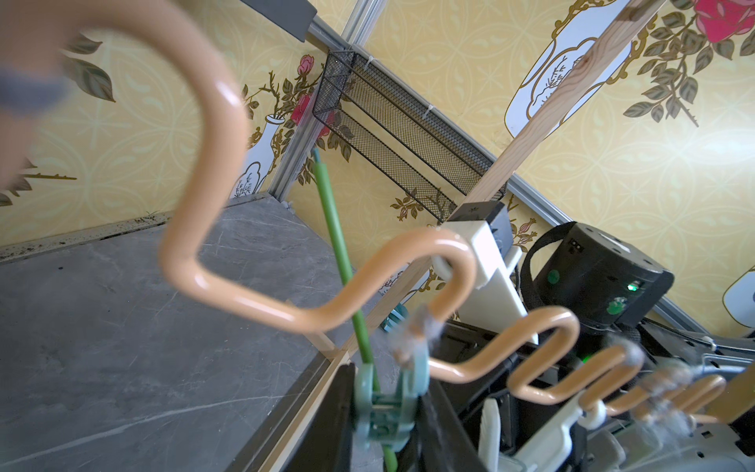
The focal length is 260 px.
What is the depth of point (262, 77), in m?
0.496
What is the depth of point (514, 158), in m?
0.296
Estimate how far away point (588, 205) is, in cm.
57.2
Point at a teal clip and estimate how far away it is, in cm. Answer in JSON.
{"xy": [373, 405], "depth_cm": 7.9}
